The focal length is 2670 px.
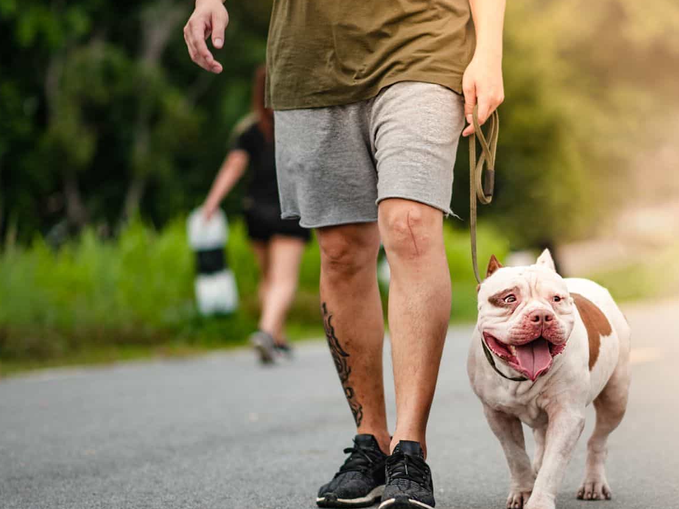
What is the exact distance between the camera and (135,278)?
2240 cm

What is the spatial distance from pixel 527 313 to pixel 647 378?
31.6 ft

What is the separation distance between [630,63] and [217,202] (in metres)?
60.8

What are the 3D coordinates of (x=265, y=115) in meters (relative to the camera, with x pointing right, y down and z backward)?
(-0.52, -0.98, -18.87)

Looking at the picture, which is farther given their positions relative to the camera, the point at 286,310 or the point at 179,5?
the point at 179,5

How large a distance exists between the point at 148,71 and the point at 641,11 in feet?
69.2

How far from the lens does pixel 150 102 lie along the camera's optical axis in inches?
2192

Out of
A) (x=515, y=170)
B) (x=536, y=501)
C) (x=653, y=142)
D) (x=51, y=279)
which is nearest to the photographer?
(x=536, y=501)

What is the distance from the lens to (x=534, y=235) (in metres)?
51.9

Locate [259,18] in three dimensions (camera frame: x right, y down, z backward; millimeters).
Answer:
(-1815, -5333, -60418)

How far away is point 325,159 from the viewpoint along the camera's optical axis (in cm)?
805

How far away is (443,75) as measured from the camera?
764cm

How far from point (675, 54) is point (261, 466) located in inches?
2733

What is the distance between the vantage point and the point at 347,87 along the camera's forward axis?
7.87 meters

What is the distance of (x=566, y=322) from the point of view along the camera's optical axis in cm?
692

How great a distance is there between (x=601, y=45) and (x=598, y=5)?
2517mm

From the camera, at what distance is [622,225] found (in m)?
74.0

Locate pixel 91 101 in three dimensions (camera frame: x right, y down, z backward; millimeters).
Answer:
(-5042, -3124, -54348)

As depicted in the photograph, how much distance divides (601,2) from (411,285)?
66.9 metres

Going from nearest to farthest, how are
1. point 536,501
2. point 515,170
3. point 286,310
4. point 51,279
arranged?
point 536,501 → point 286,310 → point 51,279 → point 515,170

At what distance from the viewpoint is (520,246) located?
49.0m

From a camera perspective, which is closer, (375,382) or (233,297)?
(375,382)

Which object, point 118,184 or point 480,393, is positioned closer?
point 480,393
